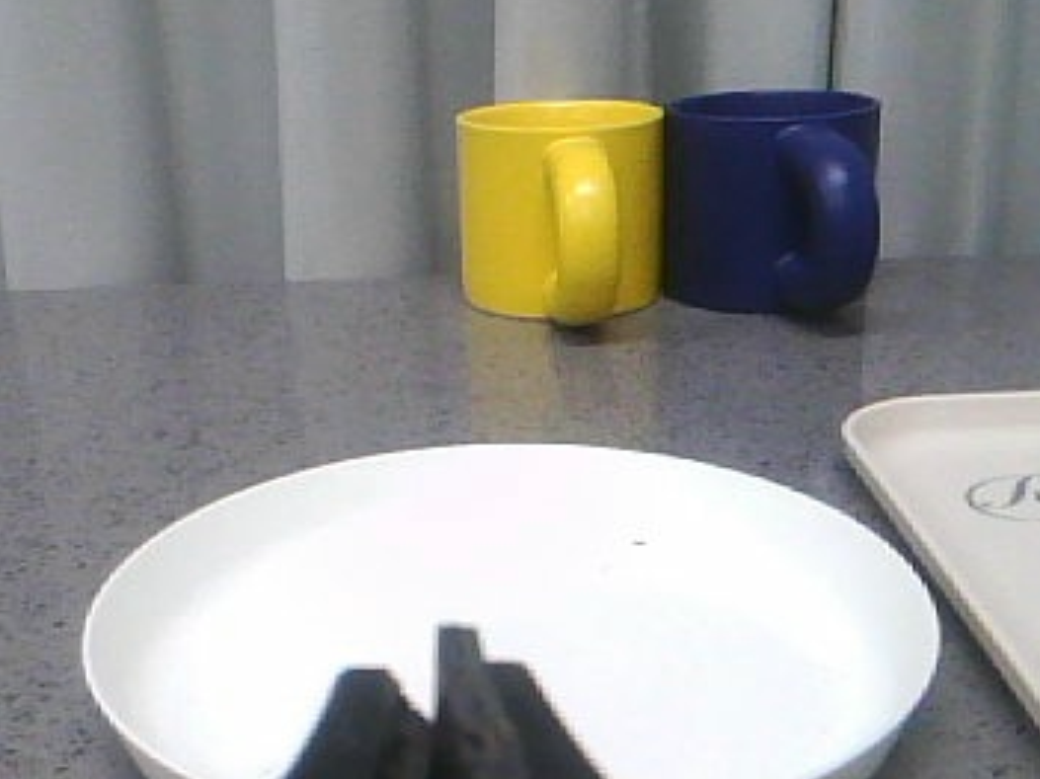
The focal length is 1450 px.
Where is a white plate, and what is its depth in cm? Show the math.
Position in the image: (730, 644)
Edges: (88, 620), (927, 678)
Apparent size = √((927 - 88)² + (678 - 620)²) = 841 px
Real size ≈ 17.9 cm
Distance = focal length · real size / apparent size = 1450 · 17.9 / 841 = 30.9 cm
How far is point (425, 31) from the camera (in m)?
0.672
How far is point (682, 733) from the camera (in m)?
0.303
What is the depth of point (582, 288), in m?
0.563
